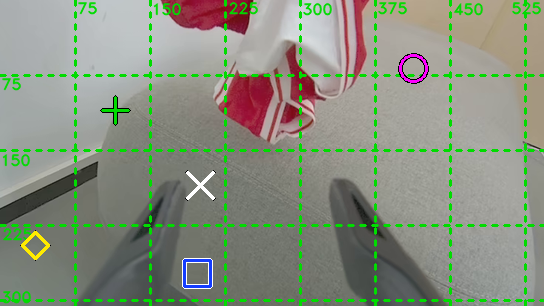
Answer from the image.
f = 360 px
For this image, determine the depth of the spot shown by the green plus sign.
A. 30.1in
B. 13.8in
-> A. 30.1in
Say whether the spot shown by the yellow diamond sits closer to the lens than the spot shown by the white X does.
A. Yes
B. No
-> B. No
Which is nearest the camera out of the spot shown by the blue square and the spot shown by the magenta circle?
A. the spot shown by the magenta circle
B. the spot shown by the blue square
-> B. the spot shown by the blue square
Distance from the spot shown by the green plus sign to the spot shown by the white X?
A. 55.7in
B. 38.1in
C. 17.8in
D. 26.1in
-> C. 17.8in
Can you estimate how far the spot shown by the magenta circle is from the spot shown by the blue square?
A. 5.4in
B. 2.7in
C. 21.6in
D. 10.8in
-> C. 21.6in
